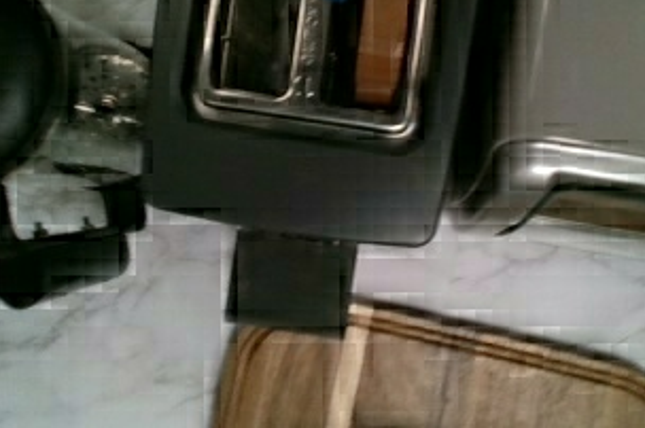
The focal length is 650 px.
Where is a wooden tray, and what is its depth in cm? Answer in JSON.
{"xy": [419, 369], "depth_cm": 43.8}
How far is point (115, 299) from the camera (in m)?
0.460
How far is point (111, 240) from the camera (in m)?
0.366
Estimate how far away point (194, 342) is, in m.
0.457
